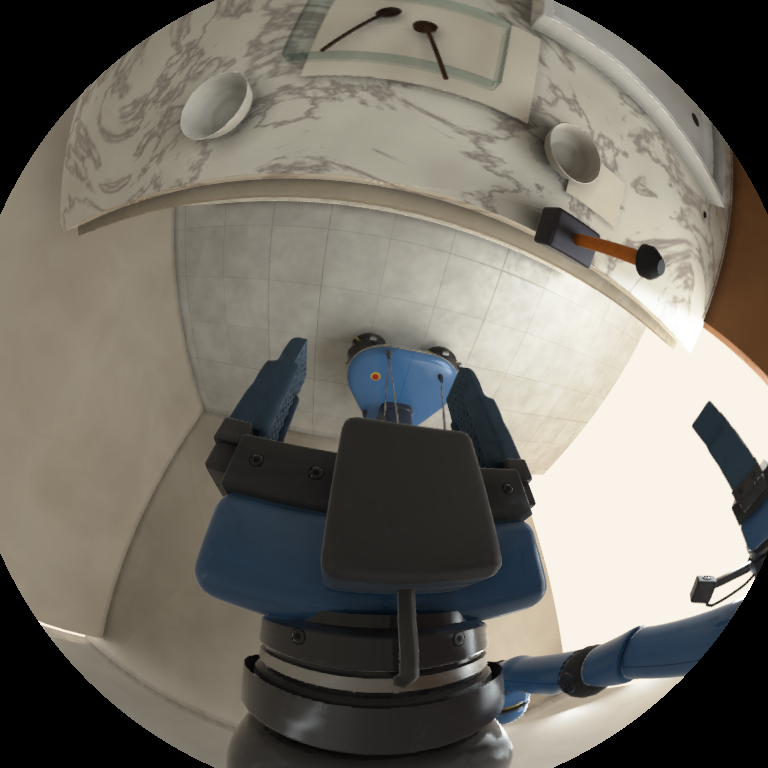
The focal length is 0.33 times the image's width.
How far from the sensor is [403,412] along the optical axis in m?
1.271

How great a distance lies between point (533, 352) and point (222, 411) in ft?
7.655

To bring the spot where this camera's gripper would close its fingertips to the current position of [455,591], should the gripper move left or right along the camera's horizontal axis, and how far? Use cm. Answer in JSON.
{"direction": "right", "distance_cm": 1.8}

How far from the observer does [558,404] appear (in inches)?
65.98

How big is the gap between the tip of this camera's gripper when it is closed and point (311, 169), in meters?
0.315

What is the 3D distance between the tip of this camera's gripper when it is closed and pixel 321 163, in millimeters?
315

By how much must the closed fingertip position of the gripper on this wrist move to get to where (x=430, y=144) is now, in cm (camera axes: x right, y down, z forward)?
(6.4, -31.3, 6.9)

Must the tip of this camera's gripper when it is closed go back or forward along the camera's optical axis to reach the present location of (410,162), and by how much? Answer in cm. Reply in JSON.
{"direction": "forward", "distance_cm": 8.7}

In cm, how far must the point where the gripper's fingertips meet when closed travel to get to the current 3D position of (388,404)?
113.9

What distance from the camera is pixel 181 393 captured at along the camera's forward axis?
4.652 ft

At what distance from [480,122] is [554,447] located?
2545 millimetres

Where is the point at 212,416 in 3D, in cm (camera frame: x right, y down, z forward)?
(-140.9, 26.7, 173.7)

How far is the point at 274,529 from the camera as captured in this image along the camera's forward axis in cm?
4.9

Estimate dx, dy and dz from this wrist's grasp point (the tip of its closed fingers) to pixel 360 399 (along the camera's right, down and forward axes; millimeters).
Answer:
(-120, 88, 1144)

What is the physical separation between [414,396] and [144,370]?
1581mm

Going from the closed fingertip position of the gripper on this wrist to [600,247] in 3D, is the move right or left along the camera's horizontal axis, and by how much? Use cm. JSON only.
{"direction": "right", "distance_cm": 25.5}

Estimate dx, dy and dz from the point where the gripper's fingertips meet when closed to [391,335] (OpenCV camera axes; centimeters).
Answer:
(4.3, -26.0, 122.2)

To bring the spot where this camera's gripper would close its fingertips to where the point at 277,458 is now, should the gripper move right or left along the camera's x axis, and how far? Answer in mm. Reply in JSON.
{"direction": "left", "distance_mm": 29}

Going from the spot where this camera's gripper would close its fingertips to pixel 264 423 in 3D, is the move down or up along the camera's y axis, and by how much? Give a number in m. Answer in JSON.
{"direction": "down", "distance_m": 0.023}

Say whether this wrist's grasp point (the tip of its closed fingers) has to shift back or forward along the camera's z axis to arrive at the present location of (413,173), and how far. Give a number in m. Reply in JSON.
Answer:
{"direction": "forward", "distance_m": 0.097}
